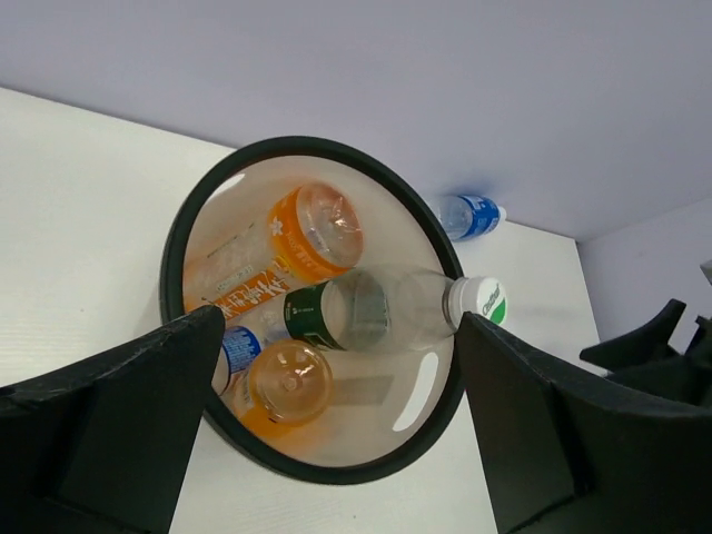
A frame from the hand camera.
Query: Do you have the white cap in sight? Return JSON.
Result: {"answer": true}
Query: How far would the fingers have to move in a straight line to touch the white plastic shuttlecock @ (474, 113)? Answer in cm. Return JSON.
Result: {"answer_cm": null}
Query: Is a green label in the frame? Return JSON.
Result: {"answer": true}
